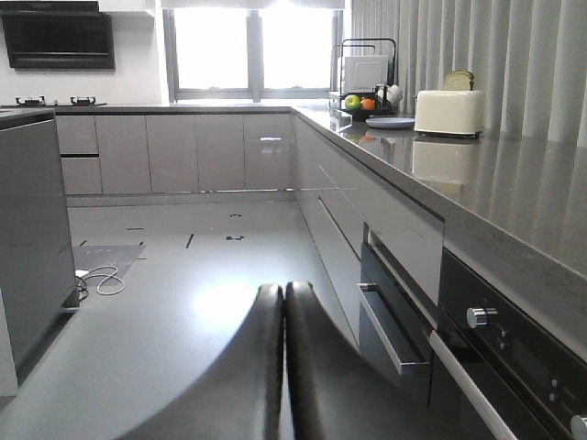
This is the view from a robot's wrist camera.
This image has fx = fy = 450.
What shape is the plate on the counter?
The plate is round.
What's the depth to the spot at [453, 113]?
5.2 feet or so.
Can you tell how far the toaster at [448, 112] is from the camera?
I'd say 5.2 feet.
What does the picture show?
It shows a kitchen with grey cabinets and a long counter, seen from behind a dark gripper.
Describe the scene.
This is a kitchen with grey cabinets, a shiny floor and a long countertop running along the right side. A cream toaster with bread in it, a plate and some fruit sit on the counter, and a window lets in light at the back. Dark gripper fingers reach in from the bottom of the view, and a drawer on the right is open.
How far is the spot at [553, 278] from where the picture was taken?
It's about 1.7 feet away.
